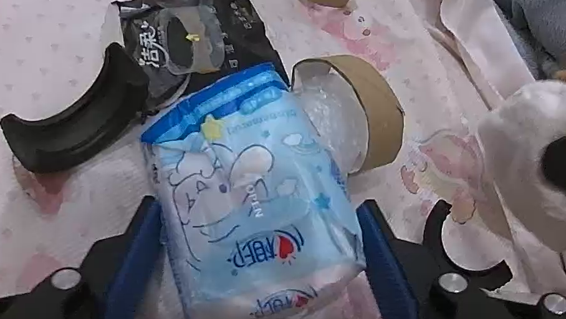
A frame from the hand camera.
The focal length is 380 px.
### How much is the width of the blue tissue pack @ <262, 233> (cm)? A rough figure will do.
I'd estimate 5 cm.

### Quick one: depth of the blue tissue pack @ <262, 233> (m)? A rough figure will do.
I'd say 0.10 m.

